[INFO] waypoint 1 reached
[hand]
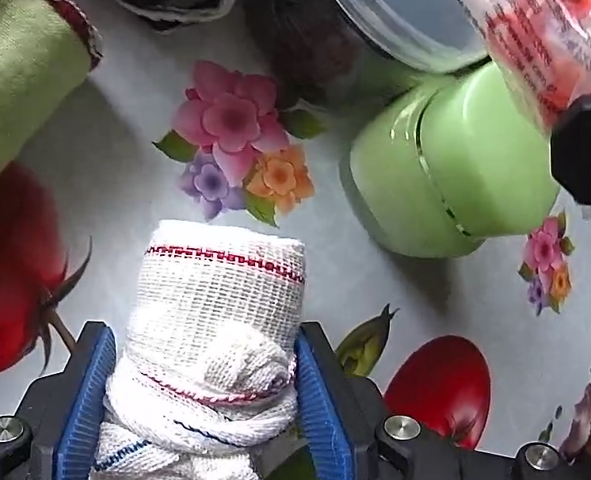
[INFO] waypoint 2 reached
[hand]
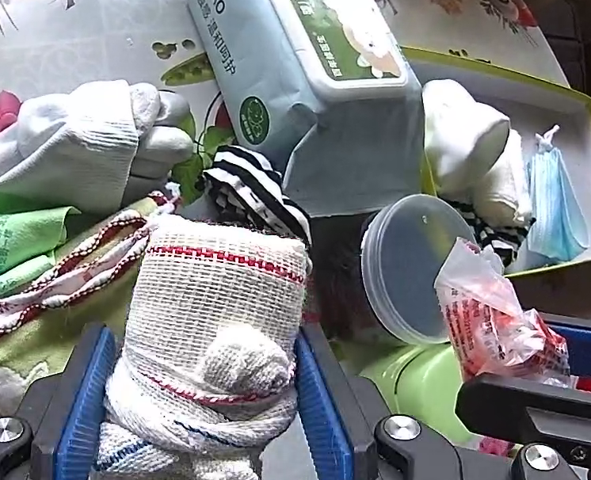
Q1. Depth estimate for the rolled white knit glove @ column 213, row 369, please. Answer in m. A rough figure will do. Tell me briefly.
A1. Close to 0.09 m.

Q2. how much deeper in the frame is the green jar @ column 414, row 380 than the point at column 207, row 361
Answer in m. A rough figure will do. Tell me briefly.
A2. About 0.11 m further away.

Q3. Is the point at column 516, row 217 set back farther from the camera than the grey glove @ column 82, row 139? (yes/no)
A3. yes

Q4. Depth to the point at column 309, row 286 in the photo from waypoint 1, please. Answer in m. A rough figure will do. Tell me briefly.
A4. Maybe 0.16 m.

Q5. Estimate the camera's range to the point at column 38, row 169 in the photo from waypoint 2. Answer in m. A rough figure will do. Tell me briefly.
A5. 0.17 m, roughly.

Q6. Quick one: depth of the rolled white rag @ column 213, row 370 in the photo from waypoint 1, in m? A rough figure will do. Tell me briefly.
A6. Roughly 0.09 m.

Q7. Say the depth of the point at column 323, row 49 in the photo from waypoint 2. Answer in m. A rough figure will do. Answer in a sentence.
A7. The depth is 0.22 m.

